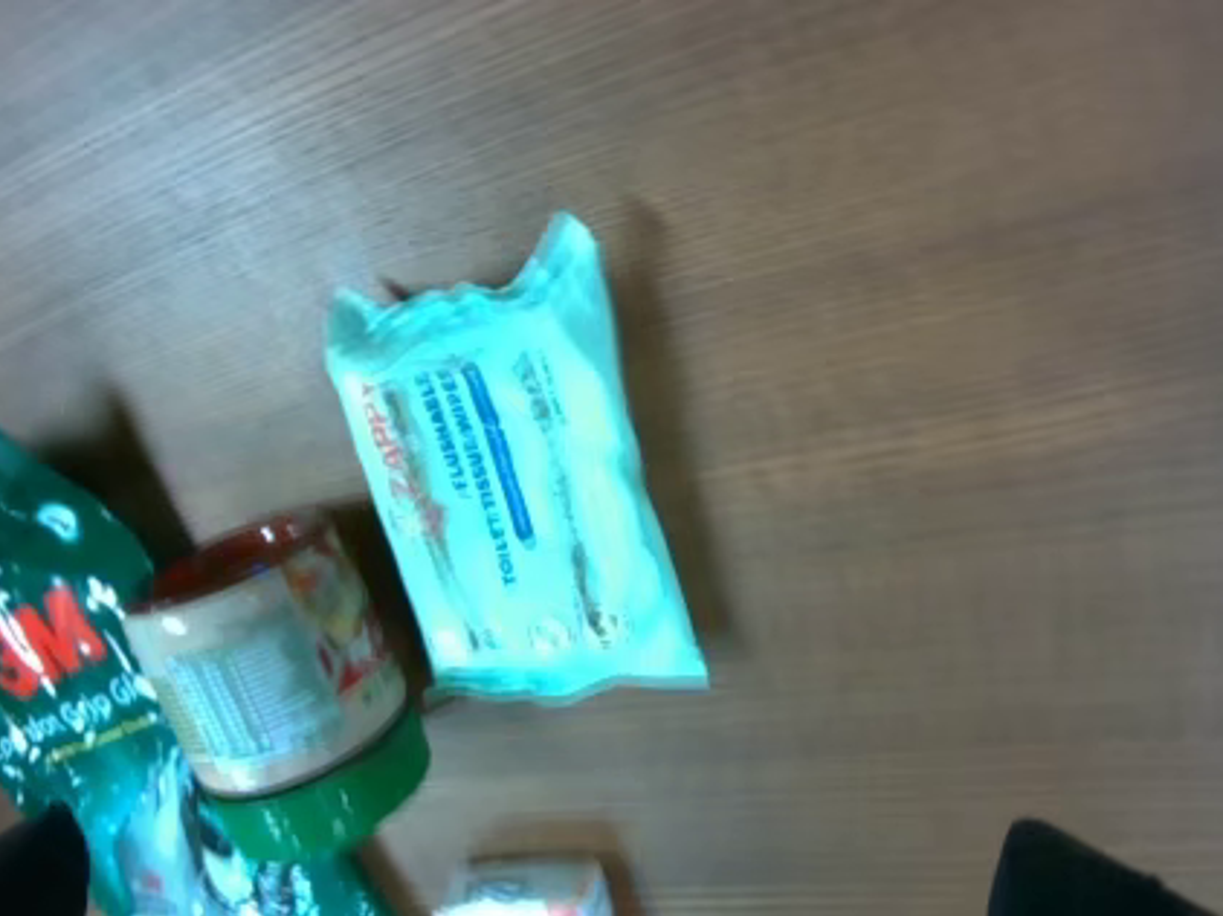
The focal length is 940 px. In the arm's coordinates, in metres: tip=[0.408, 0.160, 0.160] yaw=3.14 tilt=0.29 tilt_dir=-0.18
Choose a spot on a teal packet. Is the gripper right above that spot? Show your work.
Teal packet: at (473, 366)
Going straight down, the gripper lands at: (728, 423)
Gap right in the picture ~ -0.059 m
Gap up in the picture ~ 0.018 m
Picture right, in the arm's axes = (cos(yaw), sin(yaw)) = (cos(3.14), sin(3.14)) = (-1.000, 0.002)
Picture up, in the arm's axes = (-sin(yaw), cos(yaw)) = (-0.002, -1.000)
Move = gap right * picture right + gap up * picture up = -0.059 * (-1.000, 0.002) + 0.018 * (-0.002, -1.000) = (0.059, -0.018) m
New position = tip + move = (0.408, 0.160) + (0.059, -0.018) = (0.467, 0.142) m
Length of the move = sqrt(0.059**2 + (-0.018)**2) = 0.062 m
Lined up (within 0.02 m)? 0.062 >= 0.02, so no
